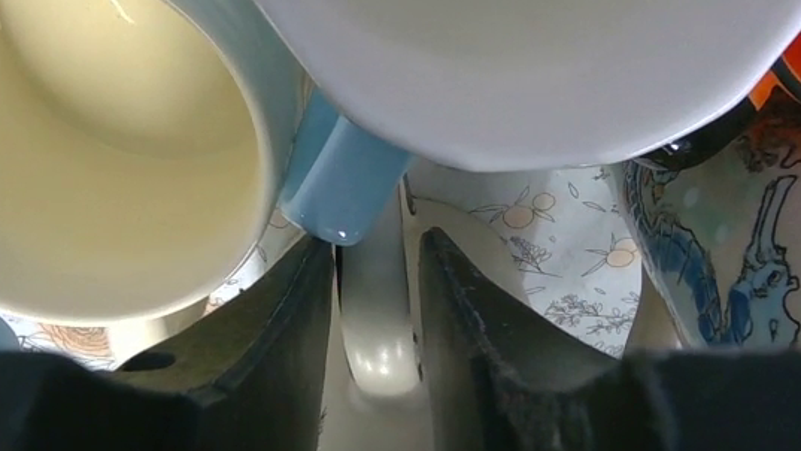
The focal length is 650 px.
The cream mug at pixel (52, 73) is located 12.4 cm from the end effector's fingertips.
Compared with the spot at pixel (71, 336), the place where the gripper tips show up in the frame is higher.
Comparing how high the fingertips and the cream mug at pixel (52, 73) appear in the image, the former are lower.
